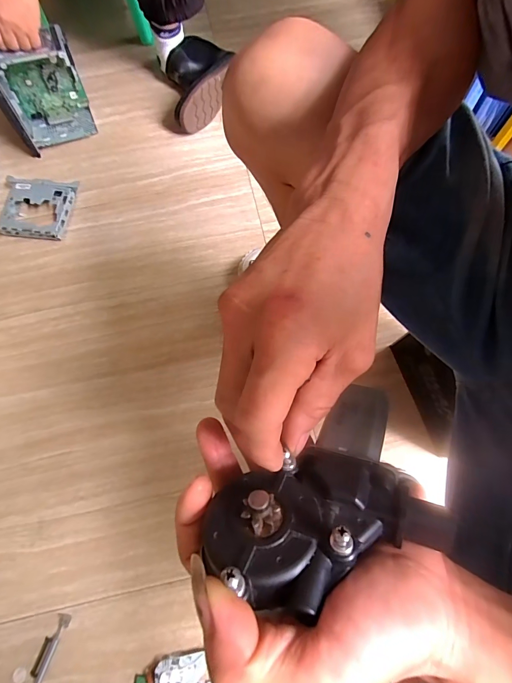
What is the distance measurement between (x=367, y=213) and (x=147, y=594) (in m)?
0.661

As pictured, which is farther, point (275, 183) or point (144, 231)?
point (144, 231)

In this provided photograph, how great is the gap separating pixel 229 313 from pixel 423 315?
0.300 metres

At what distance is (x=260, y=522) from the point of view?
153 mm

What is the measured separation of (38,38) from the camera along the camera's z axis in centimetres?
62.2

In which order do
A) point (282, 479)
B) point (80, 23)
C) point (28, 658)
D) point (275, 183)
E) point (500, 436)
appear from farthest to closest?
point (80, 23)
point (28, 658)
point (275, 183)
point (500, 436)
point (282, 479)

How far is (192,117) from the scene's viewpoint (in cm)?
76.6

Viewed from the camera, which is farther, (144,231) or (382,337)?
(144,231)

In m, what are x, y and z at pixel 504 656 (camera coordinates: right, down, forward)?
(0.103, 0.130, 0.140)

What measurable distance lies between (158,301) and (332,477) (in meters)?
0.618

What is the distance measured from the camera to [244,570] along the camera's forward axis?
14.2 centimetres

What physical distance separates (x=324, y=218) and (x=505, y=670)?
20.8 cm

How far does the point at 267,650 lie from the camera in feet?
0.385

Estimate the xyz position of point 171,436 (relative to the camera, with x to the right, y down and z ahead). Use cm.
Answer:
(-15.7, 17.8, 63.7)

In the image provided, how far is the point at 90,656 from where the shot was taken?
54.1 cm

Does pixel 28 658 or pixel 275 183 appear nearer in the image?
pixel 275 183

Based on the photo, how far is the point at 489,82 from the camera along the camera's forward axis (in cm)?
25.6

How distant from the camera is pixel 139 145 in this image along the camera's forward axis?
81.0cm

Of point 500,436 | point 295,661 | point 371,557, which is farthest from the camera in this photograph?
point 500,436

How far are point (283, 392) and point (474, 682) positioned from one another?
0.436ft

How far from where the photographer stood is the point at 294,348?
134mm

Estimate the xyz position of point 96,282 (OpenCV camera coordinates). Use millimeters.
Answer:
(-338, -125, 725)

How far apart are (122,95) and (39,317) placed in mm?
576
